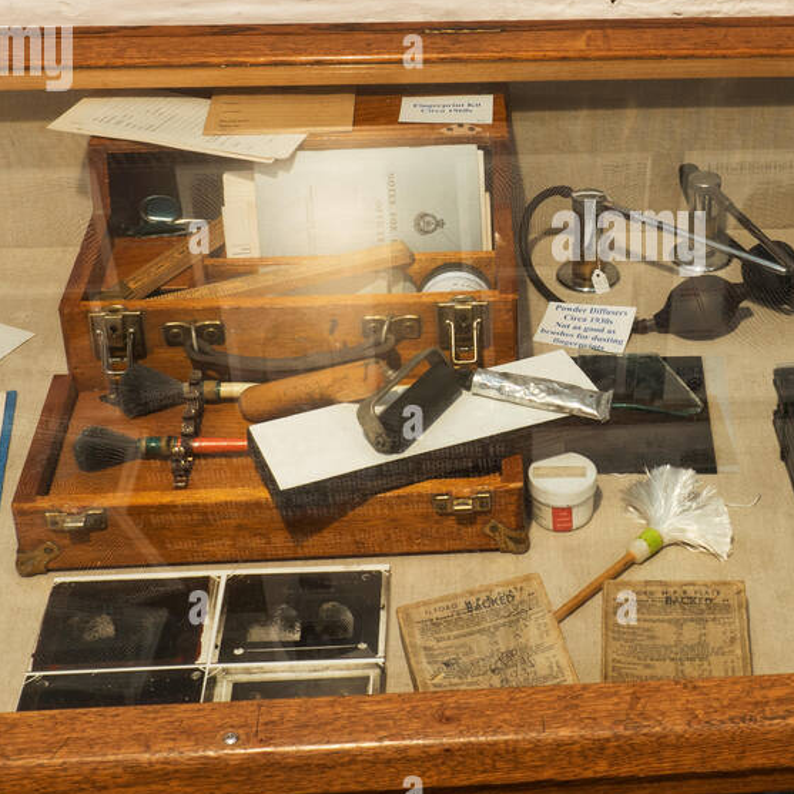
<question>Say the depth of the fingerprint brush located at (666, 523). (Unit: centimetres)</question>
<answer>149.2 cm</answer>
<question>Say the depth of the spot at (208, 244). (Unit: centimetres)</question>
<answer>166.1 cm</answer>
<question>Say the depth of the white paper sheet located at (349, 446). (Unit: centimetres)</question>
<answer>150.2 cm</answer>
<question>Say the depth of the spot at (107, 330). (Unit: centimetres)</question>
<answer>158.3 cm</answer>
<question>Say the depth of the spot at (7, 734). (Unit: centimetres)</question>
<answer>131.4 cm</answer>
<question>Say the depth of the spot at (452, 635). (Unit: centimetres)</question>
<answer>140.4 cm</answer>
